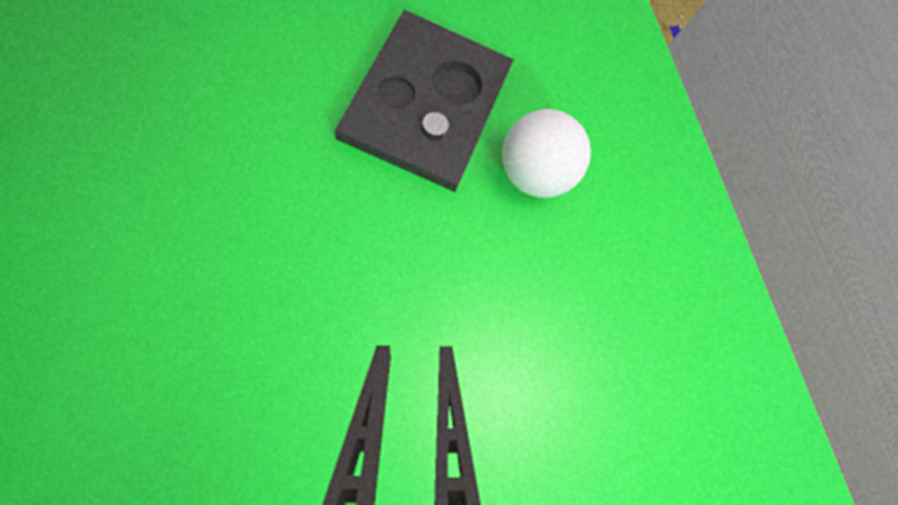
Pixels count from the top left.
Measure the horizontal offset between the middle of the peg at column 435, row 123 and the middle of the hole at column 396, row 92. About 4 cm.
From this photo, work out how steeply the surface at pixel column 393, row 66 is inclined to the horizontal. About 0 deg.
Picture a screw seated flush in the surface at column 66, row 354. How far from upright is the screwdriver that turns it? About 0 deg.
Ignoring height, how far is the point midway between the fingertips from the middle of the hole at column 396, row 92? About 19 cm.
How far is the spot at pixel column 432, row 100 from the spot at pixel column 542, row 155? About 9 cm.
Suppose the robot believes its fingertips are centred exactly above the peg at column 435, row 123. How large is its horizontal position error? About 17 cm.
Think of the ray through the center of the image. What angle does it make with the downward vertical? About 20 deg.
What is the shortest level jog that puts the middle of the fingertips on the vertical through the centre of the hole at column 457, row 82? About 21 cm.
